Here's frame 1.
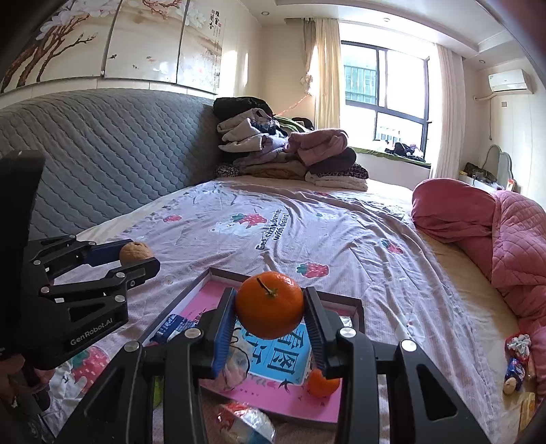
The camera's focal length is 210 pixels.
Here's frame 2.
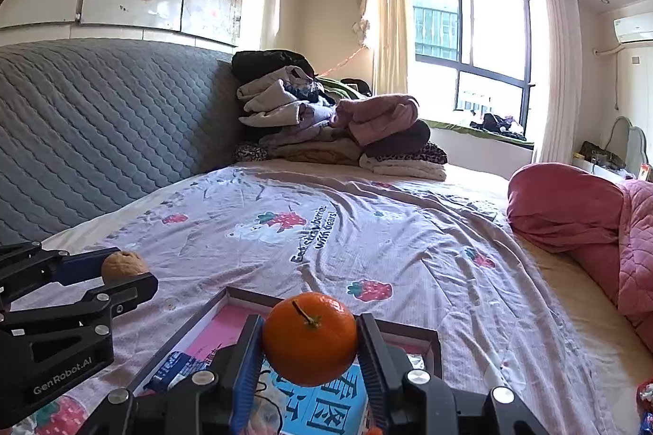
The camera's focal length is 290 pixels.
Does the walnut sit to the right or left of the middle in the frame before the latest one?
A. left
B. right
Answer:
A
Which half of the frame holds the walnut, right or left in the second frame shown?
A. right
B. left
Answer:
B
